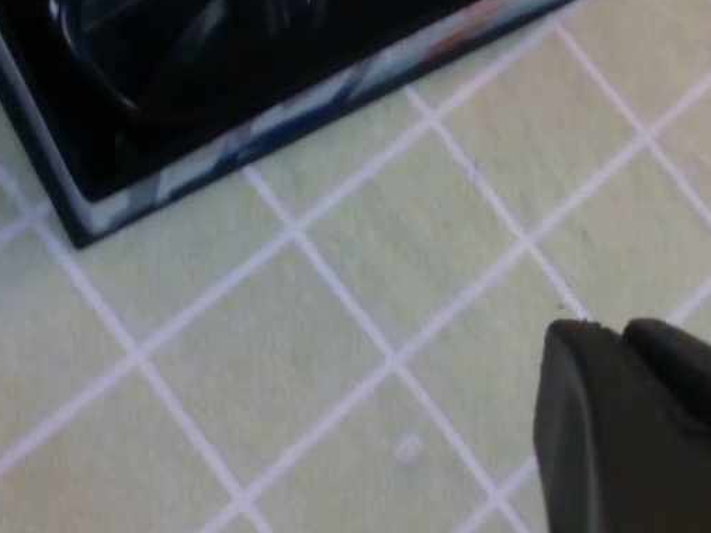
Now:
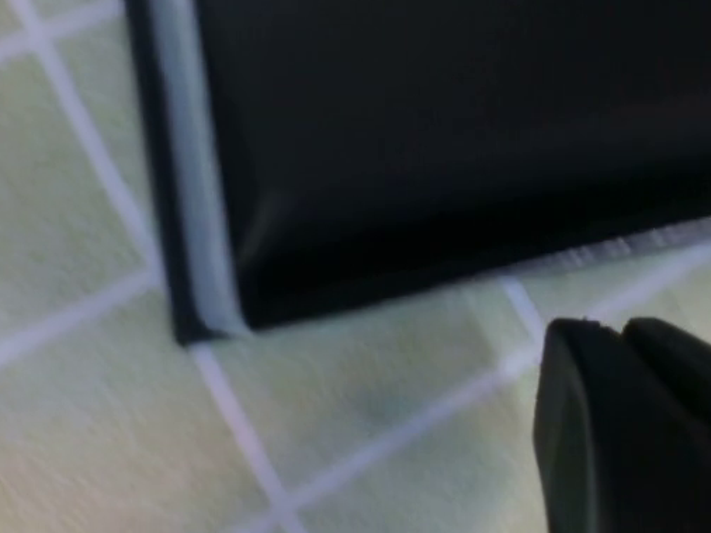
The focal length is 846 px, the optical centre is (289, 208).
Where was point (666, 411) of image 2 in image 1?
on the gripper
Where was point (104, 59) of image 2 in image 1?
out of view
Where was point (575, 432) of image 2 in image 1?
on the gripper
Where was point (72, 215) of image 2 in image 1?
out of view
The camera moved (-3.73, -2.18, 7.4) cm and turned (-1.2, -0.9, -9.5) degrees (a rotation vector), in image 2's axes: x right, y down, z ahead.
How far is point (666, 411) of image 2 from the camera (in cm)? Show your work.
In image 1: it moves with the camera, so can't triangulate
Depth ≈ 9.4 cm
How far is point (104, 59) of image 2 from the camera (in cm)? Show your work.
In image 1: out of view, so can't triangulate
Depth ≈ 13.1 cm
